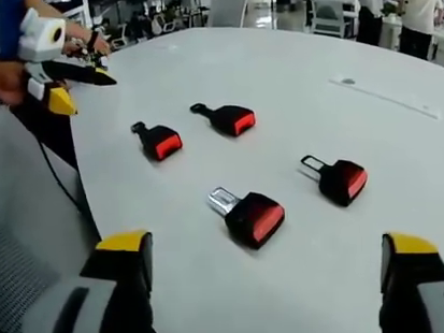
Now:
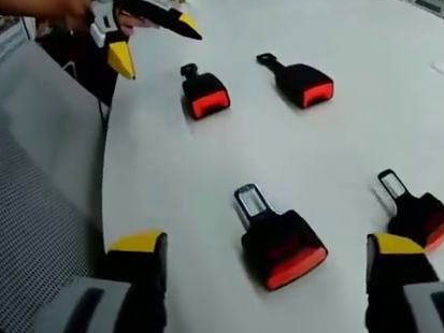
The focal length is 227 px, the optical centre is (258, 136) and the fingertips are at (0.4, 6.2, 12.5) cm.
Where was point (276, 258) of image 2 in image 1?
[252, 218]
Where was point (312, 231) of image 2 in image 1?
[268, 198]
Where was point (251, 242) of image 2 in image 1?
[231, 220]
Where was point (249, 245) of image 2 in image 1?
[231, 223]
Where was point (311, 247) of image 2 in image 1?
[271, 207]
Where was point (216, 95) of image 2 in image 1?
[171, 138]
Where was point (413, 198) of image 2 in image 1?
[330, 166]
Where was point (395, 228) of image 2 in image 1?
[324, 189]
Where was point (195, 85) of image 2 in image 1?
[150, 136]
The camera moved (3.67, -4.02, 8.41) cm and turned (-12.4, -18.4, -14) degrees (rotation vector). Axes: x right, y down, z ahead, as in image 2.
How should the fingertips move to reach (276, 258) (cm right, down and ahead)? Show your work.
Same point in image 1: (252, 218)
Lens distortion: too large to triangulate
Depth ~ 12.9 cm
Right of the camera ~ 1.2 cm
Down from the camera ~ 7.7 cm
Offset = (right, down, depth) - fingertips = (1.2, 7.7, 12.9) - (0.4, 6.2, 12.5) = (0.8, 1.5, 0.4) cm
Between the fingers? maybe
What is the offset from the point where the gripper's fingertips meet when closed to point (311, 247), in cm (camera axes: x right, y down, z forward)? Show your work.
Same point in image 1: (271, 207)
Lens distortion: too large to triangulate
Depth ~ 13.2 cm
Right of the camera ~ 3.4 cm
Down from the camera ~ 7.2 cm
Offset = (right, down, depth) - fingertips = (3.4, 7.2, 13.2) - (0.4, 6.2, 12.5) = (3.0, 1.0, 0.7) cm
Between the fingers? maybe
